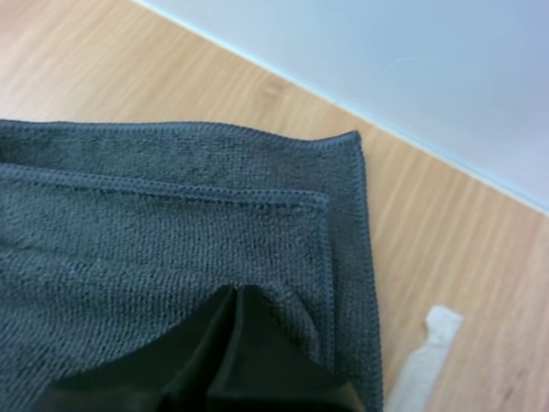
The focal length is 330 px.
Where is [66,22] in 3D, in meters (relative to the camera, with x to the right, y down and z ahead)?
(-0.107, -0.094, 0.166)

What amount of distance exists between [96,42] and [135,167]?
0.261 ft

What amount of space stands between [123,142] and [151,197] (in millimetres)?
28

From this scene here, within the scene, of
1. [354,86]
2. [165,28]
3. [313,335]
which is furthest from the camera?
[165,28]

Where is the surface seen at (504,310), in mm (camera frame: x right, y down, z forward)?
(85, 38, 123)

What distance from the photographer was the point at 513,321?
122mm

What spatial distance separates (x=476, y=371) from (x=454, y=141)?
0.09 m

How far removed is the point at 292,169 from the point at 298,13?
0.224 ft

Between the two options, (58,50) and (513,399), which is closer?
(513,399)

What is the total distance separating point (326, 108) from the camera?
0.487ft

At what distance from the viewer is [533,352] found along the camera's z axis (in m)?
0.12

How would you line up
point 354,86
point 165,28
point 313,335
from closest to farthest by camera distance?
1. point 313,335
2. point 354,86
3. point 165,28

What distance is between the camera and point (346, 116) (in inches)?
5.79

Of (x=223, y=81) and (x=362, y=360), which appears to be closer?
(x=362, y=360)

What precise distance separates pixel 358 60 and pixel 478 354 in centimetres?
12.2

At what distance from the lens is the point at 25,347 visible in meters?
0.11

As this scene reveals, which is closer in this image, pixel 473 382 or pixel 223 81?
pixel 473 382

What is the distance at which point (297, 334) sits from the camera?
109mm

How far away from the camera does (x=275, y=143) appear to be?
5.25 inches

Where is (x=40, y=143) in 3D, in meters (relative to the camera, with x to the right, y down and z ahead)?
(-0.097, -0.027, 0.134)

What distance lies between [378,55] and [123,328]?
0.14 m

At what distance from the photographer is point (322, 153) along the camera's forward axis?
0.14 metres

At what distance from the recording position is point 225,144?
0.13 metres
